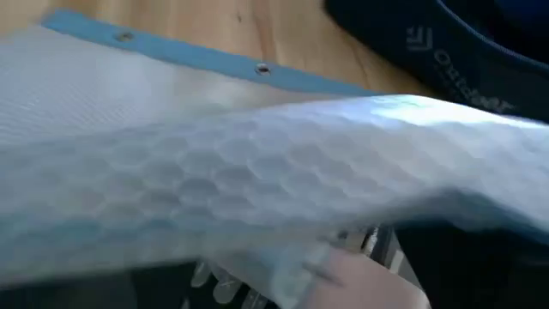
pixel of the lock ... Not in this picture.
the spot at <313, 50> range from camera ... 26.4 cm.
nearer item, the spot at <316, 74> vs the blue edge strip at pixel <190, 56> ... The blue edge strip at pixel <190, 56>.
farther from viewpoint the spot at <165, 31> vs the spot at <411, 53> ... The spot at <411, 53>.
